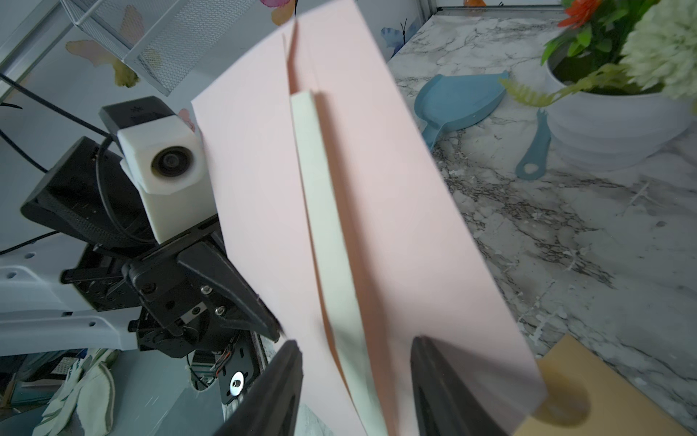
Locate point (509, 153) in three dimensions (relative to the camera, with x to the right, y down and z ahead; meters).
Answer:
(0.221, -0.082, 0.339)

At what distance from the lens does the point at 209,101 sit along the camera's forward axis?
11.4 centimetres

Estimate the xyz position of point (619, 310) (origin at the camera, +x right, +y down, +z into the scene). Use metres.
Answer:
(0.245, 0.080, 0.221)

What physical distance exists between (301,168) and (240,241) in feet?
0.244

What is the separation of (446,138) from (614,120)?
0.210 meters

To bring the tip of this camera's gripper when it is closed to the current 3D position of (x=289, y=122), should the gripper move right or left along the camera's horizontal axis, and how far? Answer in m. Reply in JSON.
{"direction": "left", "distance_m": 0.020}

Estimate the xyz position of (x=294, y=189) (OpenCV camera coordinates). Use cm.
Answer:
(-2.0, -0.9, 8.7)

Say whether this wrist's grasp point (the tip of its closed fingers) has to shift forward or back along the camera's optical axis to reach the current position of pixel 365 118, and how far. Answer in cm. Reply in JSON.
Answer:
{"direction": "back", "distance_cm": 2.8}

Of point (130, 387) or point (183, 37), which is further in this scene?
point (130, 387)

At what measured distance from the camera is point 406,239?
0.256ft

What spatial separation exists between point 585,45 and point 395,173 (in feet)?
0.799

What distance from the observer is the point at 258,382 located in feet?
0.236

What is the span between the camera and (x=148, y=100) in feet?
0.428

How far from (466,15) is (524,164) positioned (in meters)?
0.414

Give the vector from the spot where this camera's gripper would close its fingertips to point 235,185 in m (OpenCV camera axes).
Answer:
(-0.056, -0.065, 0.023)

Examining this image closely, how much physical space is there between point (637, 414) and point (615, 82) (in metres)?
0.242

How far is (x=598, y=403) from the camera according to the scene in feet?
0.664

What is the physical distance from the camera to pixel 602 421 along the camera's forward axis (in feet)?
0.647

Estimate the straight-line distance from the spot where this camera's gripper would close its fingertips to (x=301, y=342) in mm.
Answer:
36

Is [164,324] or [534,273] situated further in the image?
[534,273]

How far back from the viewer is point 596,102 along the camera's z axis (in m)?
0.206

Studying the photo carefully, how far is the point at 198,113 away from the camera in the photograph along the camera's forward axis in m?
0.123

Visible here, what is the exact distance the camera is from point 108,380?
1.665 ft

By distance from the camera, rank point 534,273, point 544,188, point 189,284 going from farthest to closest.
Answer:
point 544,188 > point 534,273 > point 189,284

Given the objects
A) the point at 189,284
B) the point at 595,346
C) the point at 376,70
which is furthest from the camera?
the point at 595,346

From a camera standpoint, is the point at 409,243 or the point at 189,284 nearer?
the point at 409,243

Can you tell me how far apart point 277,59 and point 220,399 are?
472 mm
